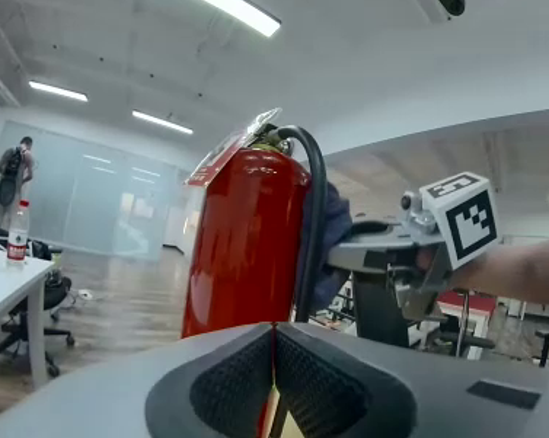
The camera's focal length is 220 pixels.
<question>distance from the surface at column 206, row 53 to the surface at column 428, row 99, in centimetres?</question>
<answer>Looks like 334.0 centimetres.</answer>
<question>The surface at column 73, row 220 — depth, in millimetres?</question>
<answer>About 3741 millimetres.</answer>
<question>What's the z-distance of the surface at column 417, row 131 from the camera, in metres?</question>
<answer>About 1.730 metres from the camera.</answer>
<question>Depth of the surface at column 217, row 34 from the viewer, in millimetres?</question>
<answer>It's 2617 millimetres away.</answer>
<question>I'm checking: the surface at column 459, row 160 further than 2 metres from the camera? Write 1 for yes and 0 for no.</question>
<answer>1</answer>
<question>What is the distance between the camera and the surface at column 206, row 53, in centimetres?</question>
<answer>I'd estimate 303.2 centimetres.</answer>
